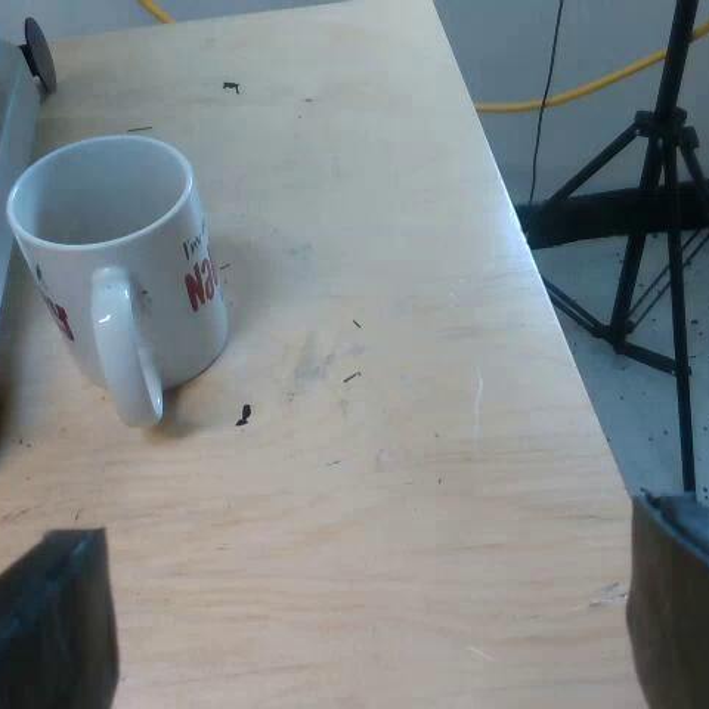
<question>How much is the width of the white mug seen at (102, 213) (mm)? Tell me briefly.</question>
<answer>77 mm, roughly.</answer>
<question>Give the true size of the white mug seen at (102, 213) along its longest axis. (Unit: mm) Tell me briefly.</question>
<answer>Estimated 123 mm.</answer>
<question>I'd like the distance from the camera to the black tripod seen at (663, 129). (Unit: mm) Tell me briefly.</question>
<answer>1128 mm, roughly.</answer>
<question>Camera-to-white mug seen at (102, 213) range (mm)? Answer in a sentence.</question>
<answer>The depth is 446 mm.</answer>
